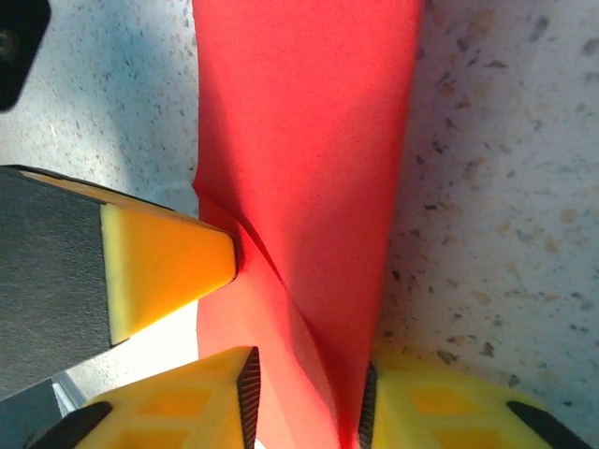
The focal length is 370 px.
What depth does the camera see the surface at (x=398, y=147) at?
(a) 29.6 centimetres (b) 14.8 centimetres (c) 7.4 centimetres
(c)
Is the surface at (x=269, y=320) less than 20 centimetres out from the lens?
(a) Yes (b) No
(a)
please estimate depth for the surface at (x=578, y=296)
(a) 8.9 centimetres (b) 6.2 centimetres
(b)
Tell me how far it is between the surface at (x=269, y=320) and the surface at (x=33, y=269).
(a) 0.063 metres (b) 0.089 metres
(a)
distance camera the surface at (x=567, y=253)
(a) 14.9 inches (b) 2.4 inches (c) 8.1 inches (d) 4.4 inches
(b)
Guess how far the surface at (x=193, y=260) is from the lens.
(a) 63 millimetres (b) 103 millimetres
(b)
